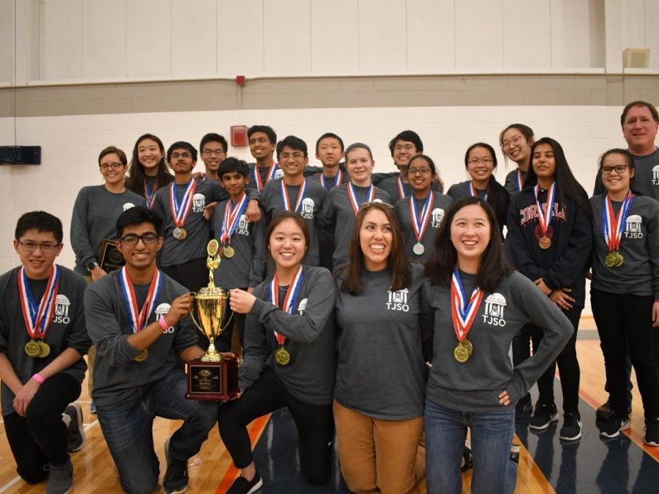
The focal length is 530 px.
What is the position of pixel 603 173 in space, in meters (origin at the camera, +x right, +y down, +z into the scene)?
(1.71, -0.46, 3.29)

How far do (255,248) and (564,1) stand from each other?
6.45 meters

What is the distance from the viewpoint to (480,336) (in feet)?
7.80

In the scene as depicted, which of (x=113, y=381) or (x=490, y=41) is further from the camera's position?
(x=490, y=41)

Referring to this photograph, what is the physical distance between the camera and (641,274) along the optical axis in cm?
316

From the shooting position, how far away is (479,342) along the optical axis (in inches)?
93.5

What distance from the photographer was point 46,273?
118 inches

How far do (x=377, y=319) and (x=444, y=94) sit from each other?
5.83 meters

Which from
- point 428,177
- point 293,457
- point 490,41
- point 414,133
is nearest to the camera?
point 293,457

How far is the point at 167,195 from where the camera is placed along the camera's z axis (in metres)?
4.19

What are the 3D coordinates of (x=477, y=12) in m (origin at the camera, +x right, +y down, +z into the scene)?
(2.13, -3.37, 7.62)

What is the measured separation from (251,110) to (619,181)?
562cm

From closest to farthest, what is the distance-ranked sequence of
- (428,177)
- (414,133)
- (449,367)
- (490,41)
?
(449,367)
(428,177)
(414,133)
(490,41)

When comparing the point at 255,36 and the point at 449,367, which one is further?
the point at 255,36

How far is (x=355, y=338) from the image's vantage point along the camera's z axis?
8.60 feet

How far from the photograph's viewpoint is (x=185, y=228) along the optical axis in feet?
13.6

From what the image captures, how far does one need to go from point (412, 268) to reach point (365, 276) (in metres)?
0.24

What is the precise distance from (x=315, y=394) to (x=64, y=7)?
775 cm

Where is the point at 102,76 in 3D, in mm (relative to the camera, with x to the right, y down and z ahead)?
(-3351, -2516, 7969)

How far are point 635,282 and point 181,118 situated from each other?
649 centimetres

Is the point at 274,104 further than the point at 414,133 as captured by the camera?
Yes

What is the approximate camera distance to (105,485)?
287cm

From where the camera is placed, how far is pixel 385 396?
8.40 feet
